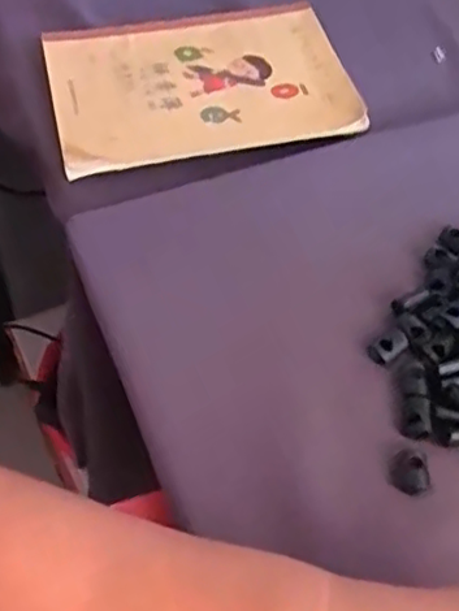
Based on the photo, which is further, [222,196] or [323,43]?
[323,43]

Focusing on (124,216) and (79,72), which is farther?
(79,72)

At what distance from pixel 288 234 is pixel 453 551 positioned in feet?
0.652

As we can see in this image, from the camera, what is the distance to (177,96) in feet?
1.805

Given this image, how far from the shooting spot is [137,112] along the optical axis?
0.539m

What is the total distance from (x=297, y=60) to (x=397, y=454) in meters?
0.325

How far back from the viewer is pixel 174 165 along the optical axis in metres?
0.501

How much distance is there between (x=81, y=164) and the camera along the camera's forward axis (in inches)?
19.26

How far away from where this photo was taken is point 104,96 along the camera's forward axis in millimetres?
533

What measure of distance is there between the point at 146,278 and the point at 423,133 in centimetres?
21.4

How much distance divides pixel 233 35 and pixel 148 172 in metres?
0.161

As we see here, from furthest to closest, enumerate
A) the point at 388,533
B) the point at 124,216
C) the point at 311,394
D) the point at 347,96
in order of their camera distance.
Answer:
the point at 347,96, the point at 124,216, the point at 311,394, the point at 388,533

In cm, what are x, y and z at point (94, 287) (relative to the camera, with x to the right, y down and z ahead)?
(-7.7, -1.0, 42.9)

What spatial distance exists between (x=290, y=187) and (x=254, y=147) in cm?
5.9

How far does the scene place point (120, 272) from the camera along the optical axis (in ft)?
1.419

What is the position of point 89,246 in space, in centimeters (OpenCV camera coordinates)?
(-8.3, -3.5, 44.4)

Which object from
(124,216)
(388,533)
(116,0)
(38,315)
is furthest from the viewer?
(38,315)

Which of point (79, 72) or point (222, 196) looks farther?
point (79, 72)

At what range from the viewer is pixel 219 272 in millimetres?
438

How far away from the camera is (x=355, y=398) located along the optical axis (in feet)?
1.289

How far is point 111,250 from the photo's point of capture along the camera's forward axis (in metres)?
0.442

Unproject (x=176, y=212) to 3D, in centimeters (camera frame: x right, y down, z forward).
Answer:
(-3.2, -5.6, 45.6)

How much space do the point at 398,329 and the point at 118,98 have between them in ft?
0.877
